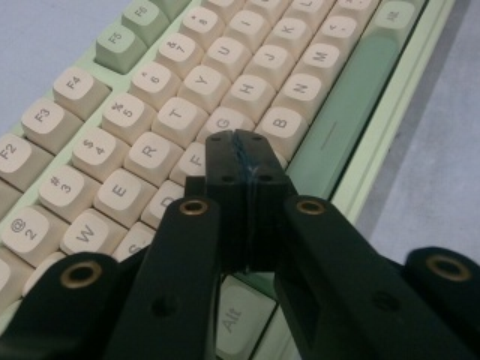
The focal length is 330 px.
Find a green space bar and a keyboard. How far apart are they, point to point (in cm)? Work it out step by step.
Green space bar: pixel (315, 167), depth ≈ 11.4 cm
Keyboard: pixel (296, 71), depth ≈ 13.6 cm
Difference in the image plane ≈ 4.1 cm
Depth difference = 13.6 − 11.4 = 2.2 cm
Total distance = √(difference in the image plane² + depth difference²) = √(4.1² + 2.2²) = 4.7 cm
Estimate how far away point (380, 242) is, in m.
0.127
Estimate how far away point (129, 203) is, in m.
0.116
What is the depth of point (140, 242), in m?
0.108
